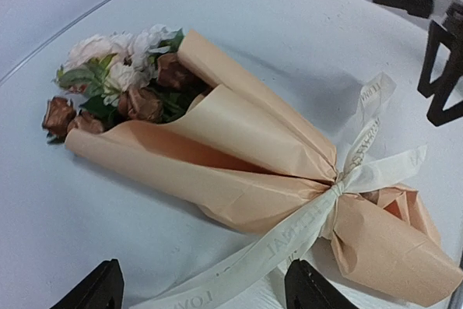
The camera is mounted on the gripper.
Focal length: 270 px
The flowers at (121, 82) sits on which side of the fingers, left or right? Answer in a sentence.
=> Compared with the jaws, the flowers at (121, 82) is off to the left.
how much to nudge the hand left or right for the cream lettered ribbon at (276, 246)
Answer in a sentence.
=> The off-center distance of the cream lettered ribbon at (276, 246) from the gripper centerline is 48 millimetres to the right.
From this vantage point, how far off is the flowers at (121, 82)? Answer in a sentence.
=> From the viewpoint of this photo, the flowers at (121, 82) is 268 millimetres away.
